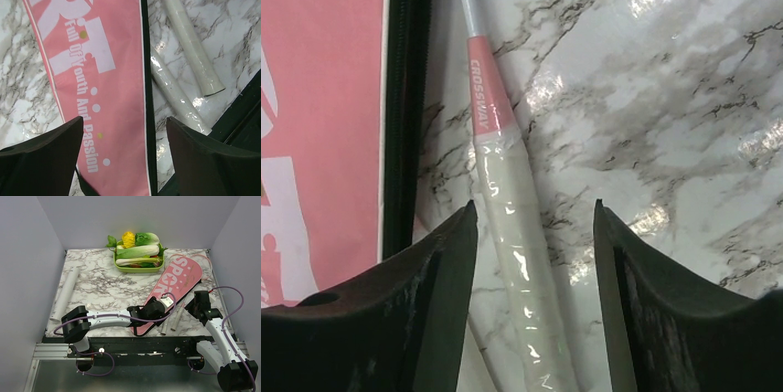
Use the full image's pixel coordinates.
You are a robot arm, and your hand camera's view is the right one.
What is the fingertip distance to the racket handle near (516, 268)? 7.8 centimetres
